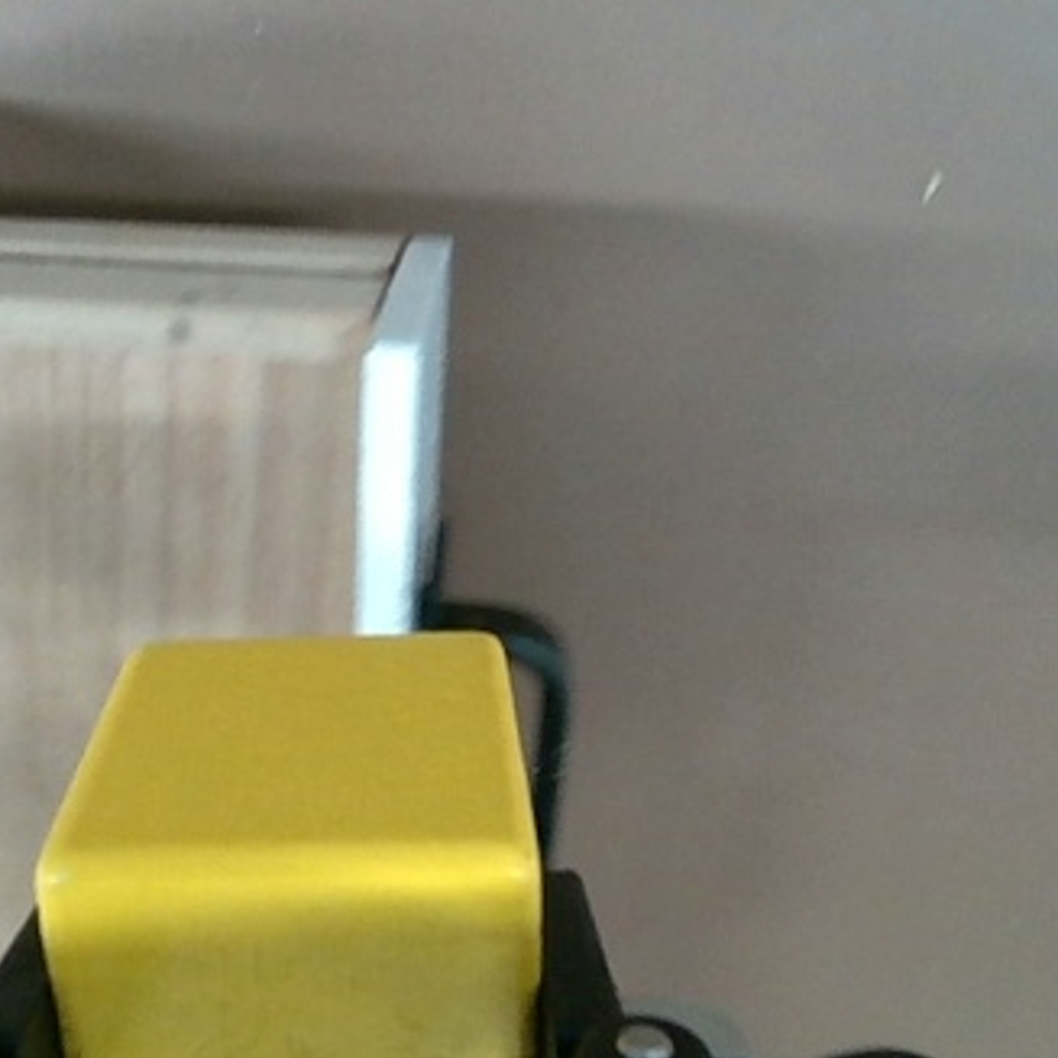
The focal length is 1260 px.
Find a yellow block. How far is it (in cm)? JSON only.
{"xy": [292, 865], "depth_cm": 12.1}
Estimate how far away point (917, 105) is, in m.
0.344
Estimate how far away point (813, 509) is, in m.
0.395
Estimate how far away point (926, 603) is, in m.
0.400
